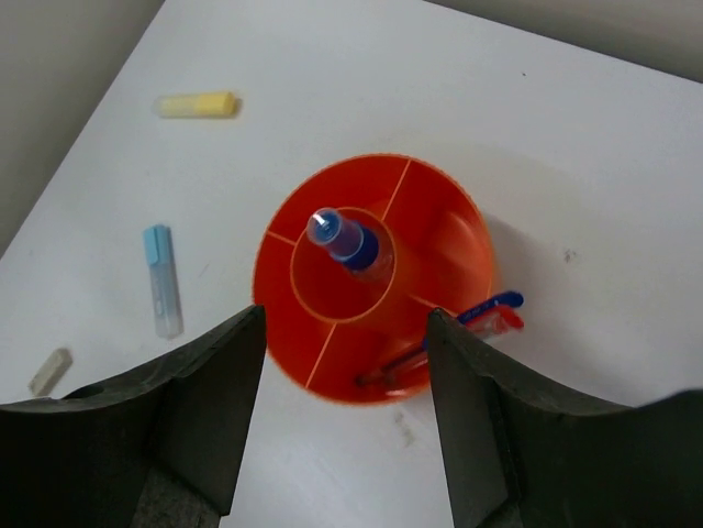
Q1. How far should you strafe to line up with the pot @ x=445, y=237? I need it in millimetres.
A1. Right by 64 millimetres.

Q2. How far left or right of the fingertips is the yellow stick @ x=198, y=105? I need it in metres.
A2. Left by 0.169 metres.

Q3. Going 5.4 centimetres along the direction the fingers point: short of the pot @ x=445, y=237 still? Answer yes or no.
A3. Yes.

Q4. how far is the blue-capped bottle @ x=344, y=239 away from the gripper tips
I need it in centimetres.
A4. About 5.3 centimetres.

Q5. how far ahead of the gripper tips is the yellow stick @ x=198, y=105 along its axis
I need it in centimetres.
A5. About 33.6 centimetres.

